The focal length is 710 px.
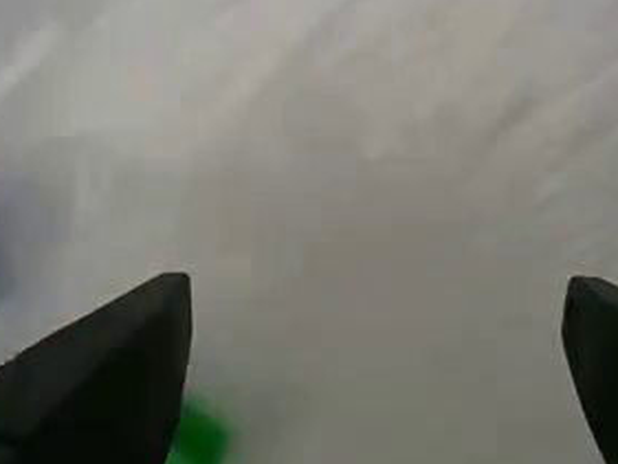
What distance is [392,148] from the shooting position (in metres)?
0.247

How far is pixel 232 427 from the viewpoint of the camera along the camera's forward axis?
10.21 inches

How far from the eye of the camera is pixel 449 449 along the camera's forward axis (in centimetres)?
26.4

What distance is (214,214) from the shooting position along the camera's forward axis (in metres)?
0.247

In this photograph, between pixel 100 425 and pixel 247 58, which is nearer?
pixel 100 425

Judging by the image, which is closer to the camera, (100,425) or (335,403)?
(100,425)

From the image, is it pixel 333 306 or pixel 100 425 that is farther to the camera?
pixel 333 306

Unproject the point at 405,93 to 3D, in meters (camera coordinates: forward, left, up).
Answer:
(0.244, -0.033, 0.048)

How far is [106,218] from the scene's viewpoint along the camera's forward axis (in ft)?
0.805

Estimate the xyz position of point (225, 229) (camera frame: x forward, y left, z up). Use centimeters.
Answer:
(24.8, 2.9, 0.1)

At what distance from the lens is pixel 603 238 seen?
0.255m

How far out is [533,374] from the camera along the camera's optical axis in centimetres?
26.1

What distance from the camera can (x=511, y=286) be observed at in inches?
10.08

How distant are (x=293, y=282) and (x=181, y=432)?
6.2 centimetres

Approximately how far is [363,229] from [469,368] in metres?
0.063

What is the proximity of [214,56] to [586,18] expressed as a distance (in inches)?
5.06

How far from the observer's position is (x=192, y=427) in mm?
247

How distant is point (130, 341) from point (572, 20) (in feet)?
0.699

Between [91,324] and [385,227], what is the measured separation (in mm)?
173

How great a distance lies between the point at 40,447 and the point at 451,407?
21.7 cm

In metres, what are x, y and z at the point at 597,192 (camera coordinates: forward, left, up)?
(0.252, -0.101, 0.014)
